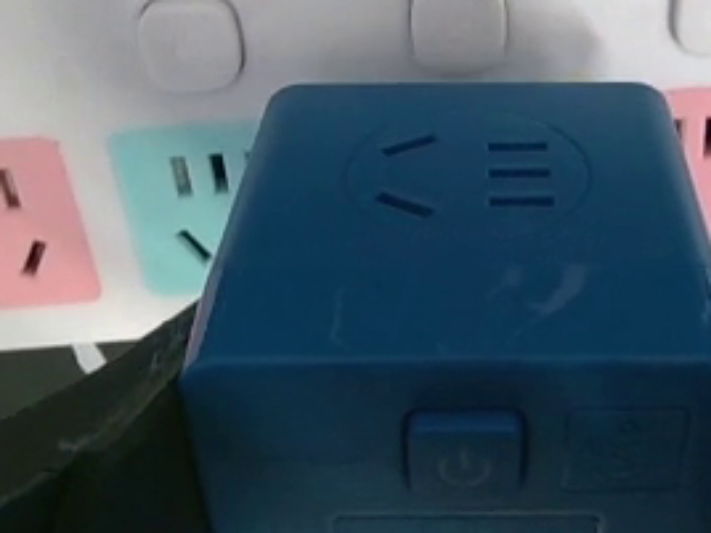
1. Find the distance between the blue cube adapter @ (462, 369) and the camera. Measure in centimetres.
10.5
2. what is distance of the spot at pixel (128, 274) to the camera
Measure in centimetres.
18.9
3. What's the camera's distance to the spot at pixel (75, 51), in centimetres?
16.4
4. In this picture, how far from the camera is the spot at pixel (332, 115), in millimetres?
139
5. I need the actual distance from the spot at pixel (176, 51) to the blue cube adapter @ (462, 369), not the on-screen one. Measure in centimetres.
8.3
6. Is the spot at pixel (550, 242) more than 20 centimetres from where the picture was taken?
no
